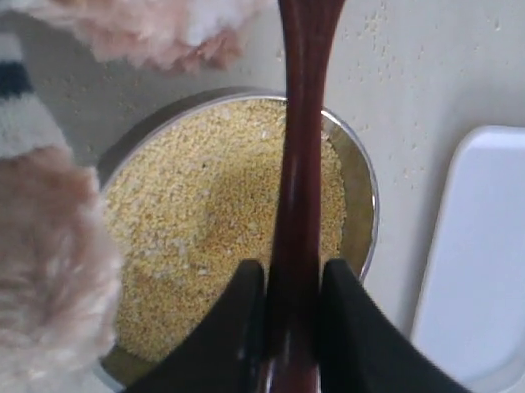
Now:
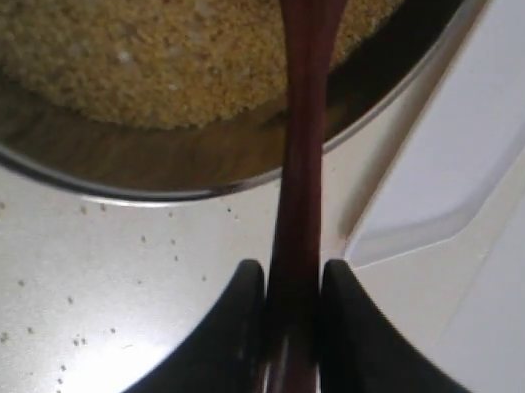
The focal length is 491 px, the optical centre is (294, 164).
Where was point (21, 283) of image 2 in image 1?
out of view
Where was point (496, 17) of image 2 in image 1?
[459, 215]
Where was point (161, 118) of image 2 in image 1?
hidden
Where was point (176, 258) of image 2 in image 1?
out of view
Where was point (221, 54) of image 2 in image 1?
hidden
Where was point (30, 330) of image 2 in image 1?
out of view
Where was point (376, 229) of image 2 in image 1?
out of view
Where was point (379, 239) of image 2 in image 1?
out of view
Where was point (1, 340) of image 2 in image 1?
out of view
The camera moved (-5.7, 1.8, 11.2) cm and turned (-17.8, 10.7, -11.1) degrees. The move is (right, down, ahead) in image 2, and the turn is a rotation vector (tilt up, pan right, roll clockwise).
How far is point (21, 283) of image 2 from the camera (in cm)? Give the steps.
Match in image 1: out of view, so can't triangulate
Estimated depth ≈ 18.3 cm
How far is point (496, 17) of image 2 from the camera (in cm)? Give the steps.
Match in image 1: (459, 215)
Lens distortion: small
Corrected for the turn = (459, 215) rotated by (17.8, -10.7, 11.1) degrees = (365, 84)
Shift in x = 365 - 496 = -131 px
Pixels from centre = 365 - 294 = 71 px
Depth = (focal length × move right - pixels from centre × move ahead) / shift = (491 × (-5.7) - 71 × 11.2) / (-131) = (-2798.7 - 795.2) / (-131) = -3593.9 / (-131) = 27.4 cm
